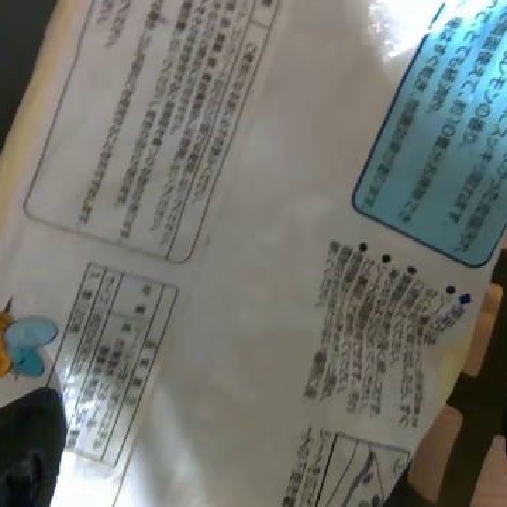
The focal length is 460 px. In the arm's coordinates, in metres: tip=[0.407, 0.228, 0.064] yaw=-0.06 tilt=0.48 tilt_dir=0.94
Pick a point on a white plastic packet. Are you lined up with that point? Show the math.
White plastic packet: pixel (223, 276)
Spot straight below the gripper: (255, 386)
Offset right in the picture ≈ -0.008 m
Offset up in the picture ≈ 0.027 m
Picture right, in the arm's axes = (cos(yaw), sin(yaw)) = (cos(-0.06), sin(-0.06)) = (0.998, -0.060)
Picture up, in the arm's axes = (-sin(yaw), cos(yaw)) = (0.060, 0.998)
Move = offset right × picture right + offset up × picture up = -0.008 × (0.998, -0.060) + 0.027 × (0.060, 0.998) = (-0.006, 0.027) m
Goal = tip + move = (0.407, 0.228) + (-0.006, 0.027) = (0.401, 0.255) m
Distance to move = √((-0.006)² + 0.027²) = 0.028 m
Lined up (within 0.02 m)? 0.028 ≥ 0.02, so no
